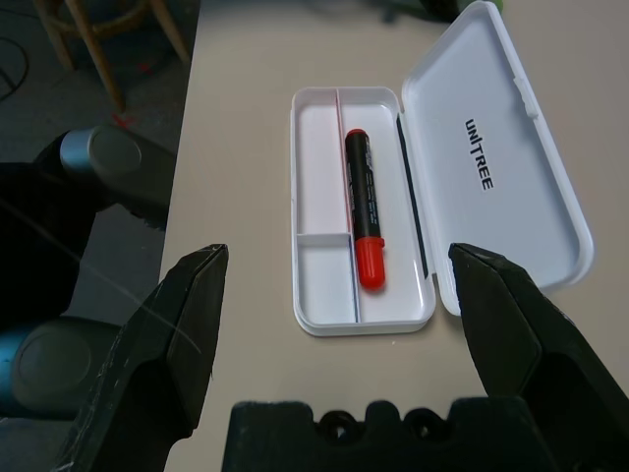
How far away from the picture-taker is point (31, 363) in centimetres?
33.3

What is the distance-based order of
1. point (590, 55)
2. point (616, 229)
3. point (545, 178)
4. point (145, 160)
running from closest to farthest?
point (545, 178) → point (616, 229) → point (590, 55) → point (145, 160)

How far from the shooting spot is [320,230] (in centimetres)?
26.8

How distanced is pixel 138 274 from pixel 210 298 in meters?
1.013

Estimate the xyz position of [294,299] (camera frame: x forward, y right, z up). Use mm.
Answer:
(243, -9, -40)

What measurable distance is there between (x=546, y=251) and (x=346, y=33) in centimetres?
28.0

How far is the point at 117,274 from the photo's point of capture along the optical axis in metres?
1.021

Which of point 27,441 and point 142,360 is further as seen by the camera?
point 27,441

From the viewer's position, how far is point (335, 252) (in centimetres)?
26.1

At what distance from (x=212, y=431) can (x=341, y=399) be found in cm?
7.4

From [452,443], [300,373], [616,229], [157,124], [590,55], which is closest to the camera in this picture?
[452,443]

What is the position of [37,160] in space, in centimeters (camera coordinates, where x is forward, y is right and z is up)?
(42.8, -30.3, 8.3)

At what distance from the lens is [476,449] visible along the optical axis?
0.179 ft

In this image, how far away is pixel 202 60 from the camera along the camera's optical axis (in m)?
0.348

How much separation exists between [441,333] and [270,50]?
28.3 centimetres

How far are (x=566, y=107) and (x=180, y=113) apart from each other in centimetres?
116.2

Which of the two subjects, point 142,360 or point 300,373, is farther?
point 300,373

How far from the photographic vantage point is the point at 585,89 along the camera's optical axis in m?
0.334

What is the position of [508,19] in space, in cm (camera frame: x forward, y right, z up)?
(37.7, 19.6, 21.2)

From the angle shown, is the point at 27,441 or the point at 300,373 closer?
the point at 300,373

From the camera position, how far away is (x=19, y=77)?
4.388ft

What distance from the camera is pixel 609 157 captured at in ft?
0.985

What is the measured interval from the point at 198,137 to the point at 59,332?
22.7 centimetres
